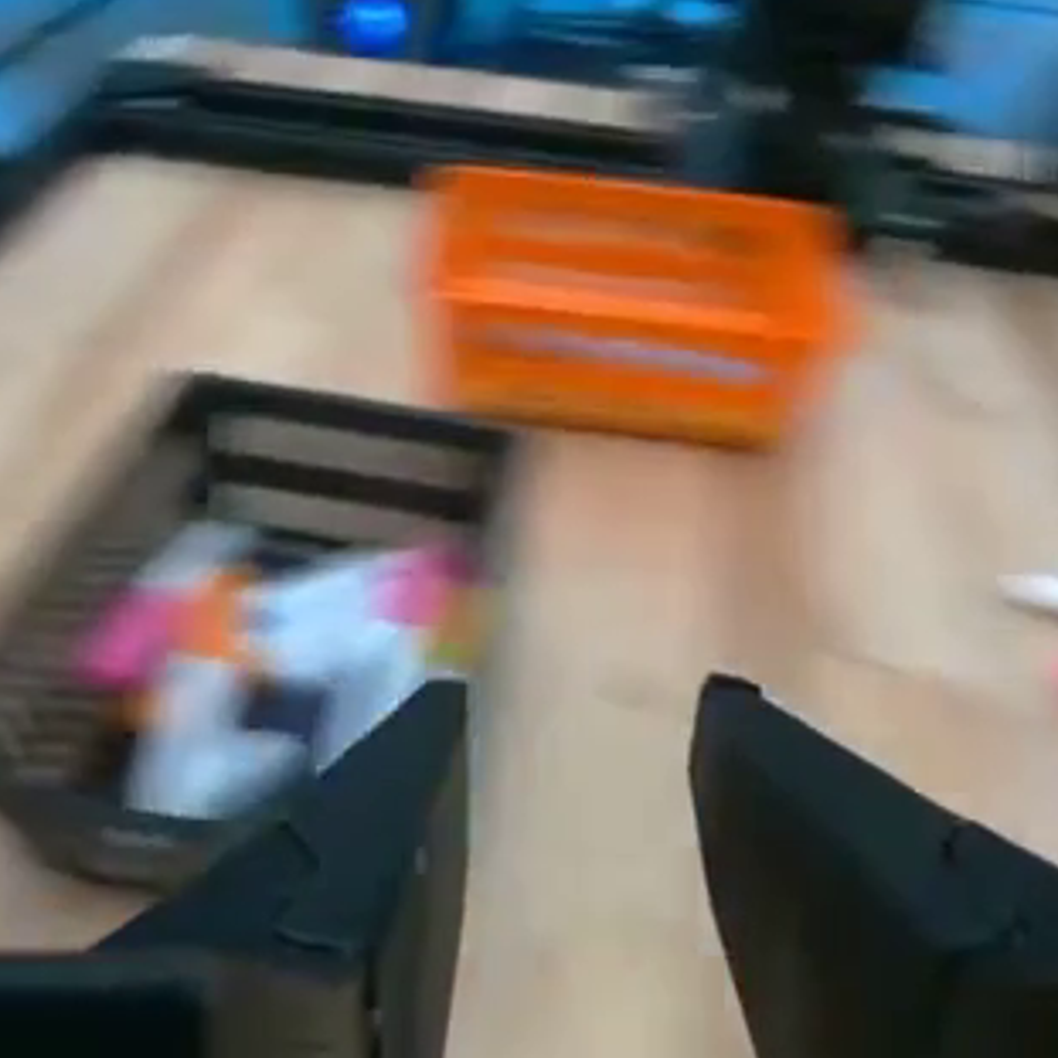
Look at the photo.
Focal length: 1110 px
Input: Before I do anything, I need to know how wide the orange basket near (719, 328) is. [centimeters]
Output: about 14.7 cm
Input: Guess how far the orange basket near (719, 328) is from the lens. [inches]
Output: about 14.8 in
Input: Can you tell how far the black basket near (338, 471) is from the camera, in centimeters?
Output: about 33.8 cm
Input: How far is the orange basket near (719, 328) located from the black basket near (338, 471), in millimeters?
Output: about 140 mm
